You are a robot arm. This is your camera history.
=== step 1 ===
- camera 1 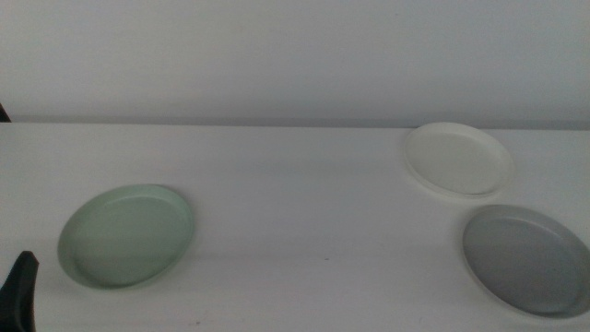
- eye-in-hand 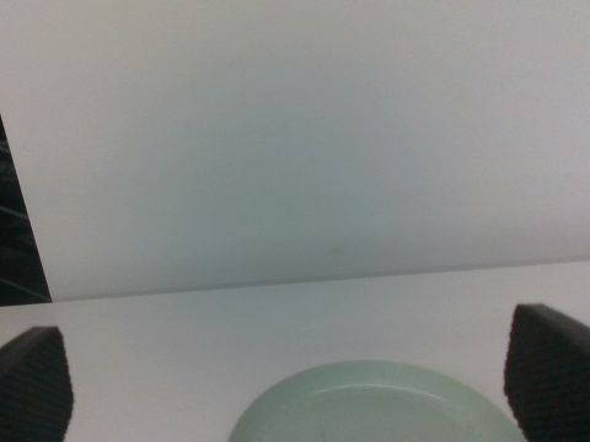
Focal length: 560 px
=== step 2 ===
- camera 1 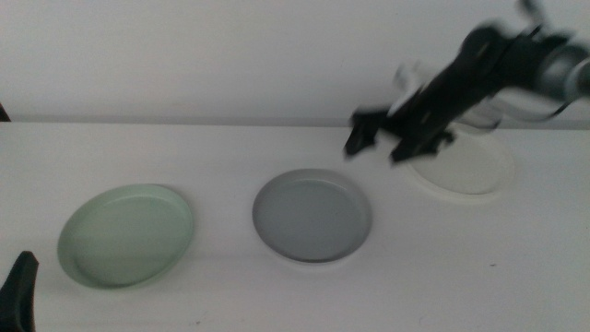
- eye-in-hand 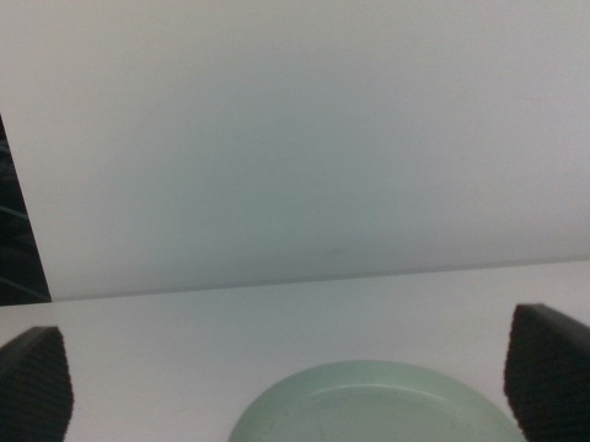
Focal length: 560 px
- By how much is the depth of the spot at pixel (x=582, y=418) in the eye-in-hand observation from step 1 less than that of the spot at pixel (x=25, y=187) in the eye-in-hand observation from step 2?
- 49.2 centimeters
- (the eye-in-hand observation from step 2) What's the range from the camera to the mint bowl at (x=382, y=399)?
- 40.9 centimeters
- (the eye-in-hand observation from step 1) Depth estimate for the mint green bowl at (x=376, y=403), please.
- 40.5 centimeters
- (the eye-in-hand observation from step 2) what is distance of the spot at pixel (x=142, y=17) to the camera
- 53.1 centimeters
